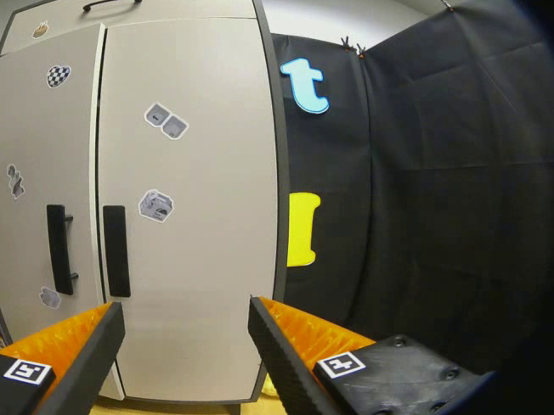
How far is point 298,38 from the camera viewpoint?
103.4cm

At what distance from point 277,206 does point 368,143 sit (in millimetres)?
915

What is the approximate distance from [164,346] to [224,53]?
50.2cm

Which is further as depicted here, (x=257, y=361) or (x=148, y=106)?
(x=257, y=361)

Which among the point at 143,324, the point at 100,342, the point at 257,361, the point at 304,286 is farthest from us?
the point at 304,286

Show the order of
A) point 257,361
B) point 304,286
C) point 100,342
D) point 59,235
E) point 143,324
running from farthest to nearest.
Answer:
point 304,286
point 257,361
point 143,324
point 59,235
point 100,342

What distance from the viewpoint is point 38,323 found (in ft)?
0.891

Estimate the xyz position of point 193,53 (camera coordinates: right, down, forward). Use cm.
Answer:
(-10.1, -24.8, 31.4)

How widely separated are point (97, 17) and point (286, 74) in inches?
31.83

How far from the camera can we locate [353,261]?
1132mm

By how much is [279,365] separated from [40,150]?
38.4 centimetres

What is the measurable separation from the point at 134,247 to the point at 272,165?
0.715ft

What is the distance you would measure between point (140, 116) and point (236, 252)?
0.239 meters

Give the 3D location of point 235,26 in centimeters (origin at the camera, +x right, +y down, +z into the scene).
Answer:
(-3.7, -31.7, 33.6)

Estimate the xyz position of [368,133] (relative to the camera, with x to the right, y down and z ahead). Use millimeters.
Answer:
(425, -342, 1123)

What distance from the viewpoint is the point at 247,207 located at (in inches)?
13.97

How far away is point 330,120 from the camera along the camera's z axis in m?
1.040

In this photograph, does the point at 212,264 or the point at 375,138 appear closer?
the point at 212,264

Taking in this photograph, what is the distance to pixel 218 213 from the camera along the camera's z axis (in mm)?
341

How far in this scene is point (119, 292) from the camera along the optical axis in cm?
29.8

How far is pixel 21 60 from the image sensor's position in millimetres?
223

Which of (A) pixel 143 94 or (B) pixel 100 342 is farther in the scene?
(A) pixel 143 94

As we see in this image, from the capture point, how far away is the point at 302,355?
3.63 inches
